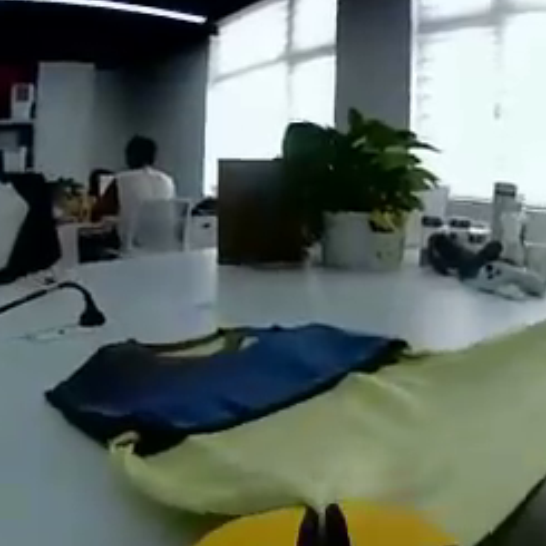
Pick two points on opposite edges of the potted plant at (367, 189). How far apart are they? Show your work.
Actual size ≈ 32.7 cm
Opposite edges: (295, 204), (433, 177)
Apparent size = √((433 − 295)² + (204 − 177)²) = 141 px
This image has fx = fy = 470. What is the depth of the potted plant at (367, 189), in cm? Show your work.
Depth = focal length × actual size / apparent size = 470 × 32.7 / 141 = 109.0 cm
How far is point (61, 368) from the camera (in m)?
0.426
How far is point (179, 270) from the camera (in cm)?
100.1
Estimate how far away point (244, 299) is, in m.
0.746
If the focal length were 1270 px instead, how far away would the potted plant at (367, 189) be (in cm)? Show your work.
Depth = focal length × actual size / apparent size = 1270 × 32.7 / 141 = 294.5 cm
